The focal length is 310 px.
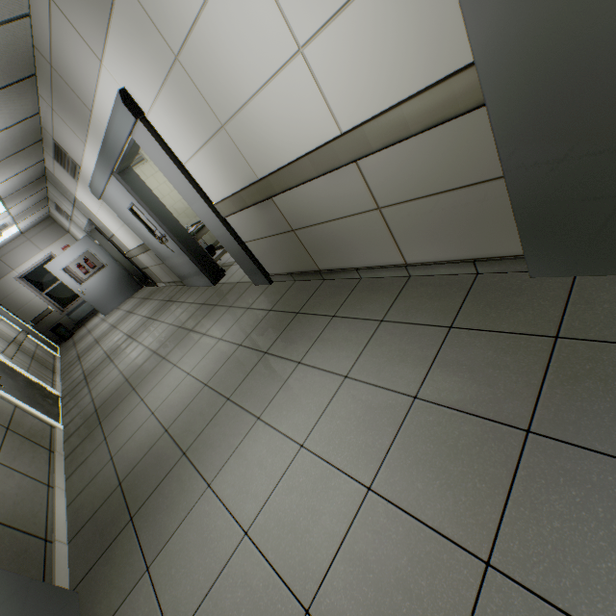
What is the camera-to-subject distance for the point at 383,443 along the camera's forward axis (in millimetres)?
1530

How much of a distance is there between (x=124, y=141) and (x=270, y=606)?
4.06m

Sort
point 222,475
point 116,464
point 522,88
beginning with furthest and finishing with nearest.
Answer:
point 116,464, point 222,475, point 522,88

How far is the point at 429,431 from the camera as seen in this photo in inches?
56.9

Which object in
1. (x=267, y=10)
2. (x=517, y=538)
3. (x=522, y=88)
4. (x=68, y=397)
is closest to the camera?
(x=517, y=538)

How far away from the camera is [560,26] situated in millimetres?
1033

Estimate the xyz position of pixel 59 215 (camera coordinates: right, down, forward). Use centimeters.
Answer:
(-760, -284, 941)

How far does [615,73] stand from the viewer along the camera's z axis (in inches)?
40.9

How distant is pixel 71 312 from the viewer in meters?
11.0

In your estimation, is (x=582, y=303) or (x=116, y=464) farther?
(x=116, y=464)

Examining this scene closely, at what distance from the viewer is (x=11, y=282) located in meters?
10.0

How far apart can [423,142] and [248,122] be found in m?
1.30

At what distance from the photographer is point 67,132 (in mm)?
4332

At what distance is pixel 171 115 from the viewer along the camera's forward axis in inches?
107

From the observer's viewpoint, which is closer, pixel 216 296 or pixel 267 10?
pixel 267 10

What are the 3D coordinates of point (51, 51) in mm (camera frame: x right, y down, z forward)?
(-2564, -2564, 3078)

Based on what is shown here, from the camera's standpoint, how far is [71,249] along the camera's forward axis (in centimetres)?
866

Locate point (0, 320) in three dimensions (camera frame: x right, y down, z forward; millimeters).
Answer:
(-7761, 304, 7773)

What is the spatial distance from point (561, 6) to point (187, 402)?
3.32m

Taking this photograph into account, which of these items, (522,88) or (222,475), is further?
(222,475)

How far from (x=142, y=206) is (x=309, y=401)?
4.12m

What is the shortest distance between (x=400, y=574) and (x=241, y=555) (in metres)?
0.81

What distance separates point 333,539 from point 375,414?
0.60 m
